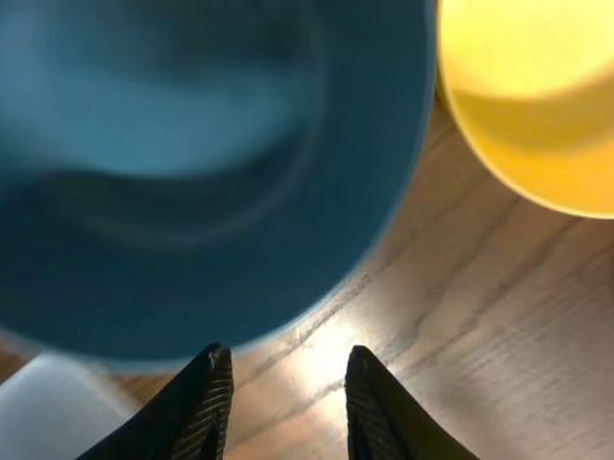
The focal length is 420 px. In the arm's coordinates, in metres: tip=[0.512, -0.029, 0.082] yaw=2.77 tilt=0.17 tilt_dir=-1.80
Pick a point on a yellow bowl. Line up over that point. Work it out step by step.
Yellow bowl: pixel (571, 70)
Spot straight below the gripper: (286, 318)
Gap right in the image ≈ 0.106 m
Gap up in the image ≈ 0.077 m
Image right, in the arm's axes = (cos(yaw), sin(yaw)) = (cos(2.77), sin(2.77)) = (-0.932, 0.363)
Image up, in the arm's axes = (-sin(yaw), cos(yaw)) = (-0.363, -0.932)
Move = gap right × image right + gap up × image up = 0.106 × (-0.932, 0.363) + 0.077 × (-0.363, -0.932) = (-0.127, -0.033) m
New position = tip + move = (0.512, -0.029) + (-0.127, -0.033) = (0.385, -0.062) m
Length of the move = √((-0.127)² + (-0.033)²) = 0.131 m
Already lined up (within 0.02 m)? 0.131 ≥ 0.02, so no
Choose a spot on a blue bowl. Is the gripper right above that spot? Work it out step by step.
Blue bowl: pixel (150, 151)
Spot straight below the gripper: (286, 318)
Gap right in the image ≈ -0.058 m
Gap up in the image ≈ 0.045 m
Image right, in the arm's axes = (cos(yaw), sin(yaw)) = (cos(2.77), sin(2.77)) = (-0.932, 0.363)
Image up, in the arm's axes = (-sin(yaw), cos(yaw)) = (-0.363, -0.932)
Move = gap right × image right + gap up × image up = -0.058 × (-0.932, 0.363) + 0.045 × (-0.363, -0.932) = (0.038, -0.063) m
New position = tip + move = (0.512, -0.029) + (0.038, -0.063) = (0.550, -0.092) m
Length of the move = √(0.038² + (-0.063)²) = 0.074 m
Lined up (within 0.02 m)? 0.074 ≥ 0.02, so no
